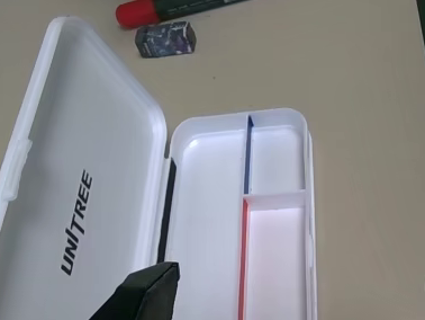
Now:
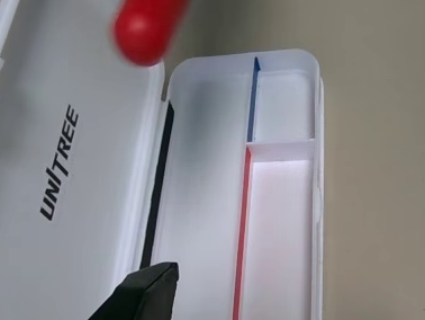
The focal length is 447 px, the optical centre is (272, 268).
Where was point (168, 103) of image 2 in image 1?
[170, 160]
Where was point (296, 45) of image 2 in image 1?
[285, 103]
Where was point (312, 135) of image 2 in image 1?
[302, 186]
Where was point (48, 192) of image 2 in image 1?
[68, 249]
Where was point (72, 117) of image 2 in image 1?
[87, 181]
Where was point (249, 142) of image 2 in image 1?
[245, 194]
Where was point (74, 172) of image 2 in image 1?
[89, 230]
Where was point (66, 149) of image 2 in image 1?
[82, 209]
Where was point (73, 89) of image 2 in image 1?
[87, 156]
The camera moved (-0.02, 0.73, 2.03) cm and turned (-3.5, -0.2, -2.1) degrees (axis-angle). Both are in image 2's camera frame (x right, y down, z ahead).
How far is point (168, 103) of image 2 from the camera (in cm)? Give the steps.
In image 1: (170, 160)
Lens distortion: small
Without the rotation = (170, 160) rotated by (3.5, 0.2, 2.1) degrees = (175, 127)
Shift in y = 127 − 103 = 24 px
Pixels from centre = 127 − 268 = -141 px
Depth = (focal length × move down − pixels from centre × move ahead) ÷ shift = (447 × 0.73 − (-141) × 2.03) ÷ 24 = (326.31 − (-286.23)) ÷ 24 = 612.54 ÷ 24 = 25.5 cm
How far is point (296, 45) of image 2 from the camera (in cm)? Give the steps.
In image 1: (285, 103)
Lens distortion: small
Without the rotation = (285, 103) rotated by (3.5, 0.2, 2.1) degrees = (294, 72)
Shift in y = 72 − 45 = 27 px
Pixels from centre = 72 − 268 = -196 px
Depth = (focal length × move down − pixels from centre × move ahead) ÷ shift = (447 × 0.73 − (-196) × 2.03) ÷ 27 = (326.31 − (-397.88)) ÷ 27 = 724.19 ÷ 27 = 26.8 cm
